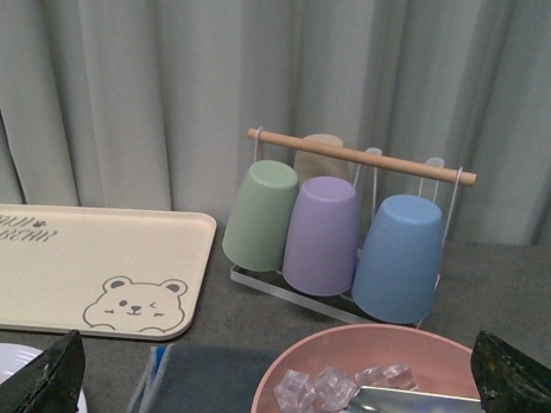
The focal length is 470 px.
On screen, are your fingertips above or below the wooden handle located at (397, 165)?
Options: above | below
below

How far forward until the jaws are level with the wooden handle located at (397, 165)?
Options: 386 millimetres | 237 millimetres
386 millimetres

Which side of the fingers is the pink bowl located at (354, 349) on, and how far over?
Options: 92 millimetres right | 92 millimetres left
92 millimetres right

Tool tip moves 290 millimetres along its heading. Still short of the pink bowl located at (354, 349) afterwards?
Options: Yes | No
No

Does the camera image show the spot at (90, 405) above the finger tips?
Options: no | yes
no

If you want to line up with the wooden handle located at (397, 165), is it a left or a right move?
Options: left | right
right

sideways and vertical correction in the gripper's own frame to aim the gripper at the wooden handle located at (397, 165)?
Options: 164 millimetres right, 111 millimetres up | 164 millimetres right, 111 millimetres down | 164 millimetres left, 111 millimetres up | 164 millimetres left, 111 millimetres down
164 millimetres right, 111 millimetres down

